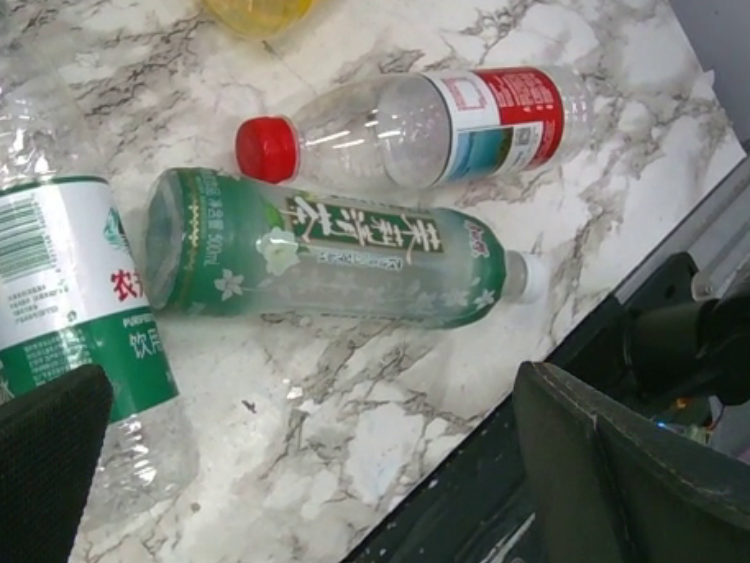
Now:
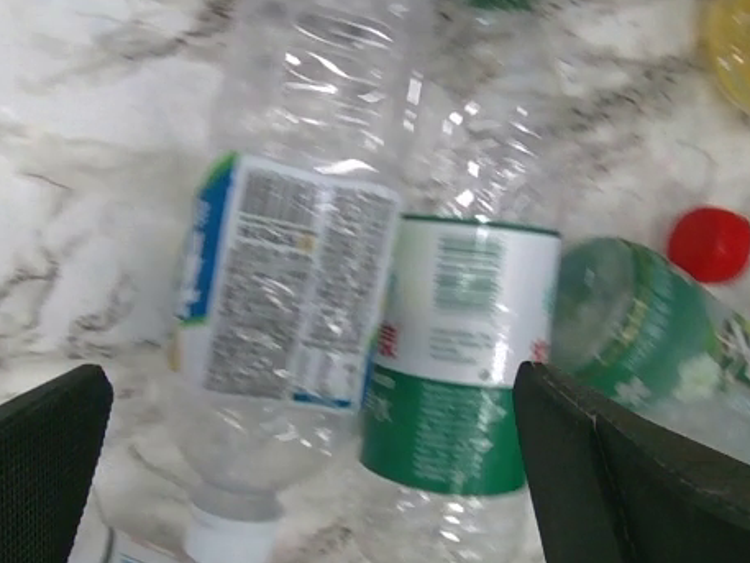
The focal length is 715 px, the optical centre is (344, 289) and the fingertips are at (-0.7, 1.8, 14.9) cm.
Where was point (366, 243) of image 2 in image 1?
out of view
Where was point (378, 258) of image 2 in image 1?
out of view
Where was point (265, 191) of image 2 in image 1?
out of view
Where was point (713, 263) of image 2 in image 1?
[271, 162]
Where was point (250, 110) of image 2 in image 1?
out of view
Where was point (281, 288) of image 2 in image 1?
out of view
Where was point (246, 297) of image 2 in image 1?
out of view
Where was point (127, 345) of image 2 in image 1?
out of view
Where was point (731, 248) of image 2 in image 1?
[279, 144]
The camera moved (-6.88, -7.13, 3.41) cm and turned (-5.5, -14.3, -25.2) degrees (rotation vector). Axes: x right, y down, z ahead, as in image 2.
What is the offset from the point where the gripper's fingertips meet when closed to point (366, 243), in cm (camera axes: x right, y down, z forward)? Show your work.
Same point in image 1: out of view, so can't triangulate
Depth ≈ 21.5 cm
Right of the camera = (x - centre x) · depth / focal length = (366 - 344) · 21.5 / 715 = 0.7 cm
Down from the camera = (y - centre y) · depth / focal length = (243 - 289) · 21.5 / 715 = -1.4 cm
From the fingertips = (right, down, depth) - fingertips = (0.7, -1.4, 21.5) - (-0.7, 1.8, 14.9) = (1.4, -3.2, 6.6) cm
Between the fingers? no
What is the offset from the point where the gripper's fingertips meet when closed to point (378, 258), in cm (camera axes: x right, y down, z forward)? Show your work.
Same point in image 1: out of view, so can't triangulate
Depth ≈ 21.9 cm
Right of the camera = (x - centre x) · depth / focal length = (378 - 344) · 21.9 / 715 = 1.0 cm
Down from the camera = (y - centre y) · depth / focal length = (258 - 289) · 21.9 / 715 = -0.9 cm
From the fingertips = (right, down, depth) - fingertips = (1.0, -0.9, 21.9) - (-0.7, 1.8, 14.9) = (1.7, -2.7, 7.0) cm
Between the fingers? no
